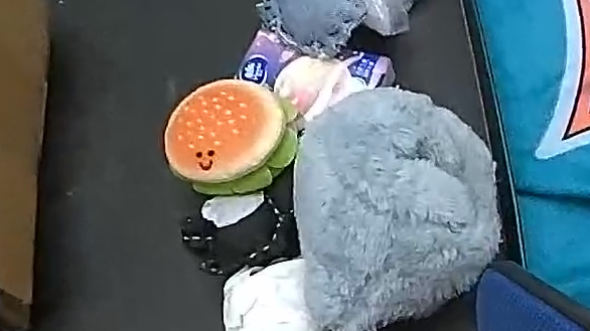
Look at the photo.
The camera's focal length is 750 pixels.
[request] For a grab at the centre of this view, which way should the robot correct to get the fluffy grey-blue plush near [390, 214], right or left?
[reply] Right.
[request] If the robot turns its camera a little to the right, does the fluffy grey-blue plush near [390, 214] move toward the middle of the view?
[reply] Yes.
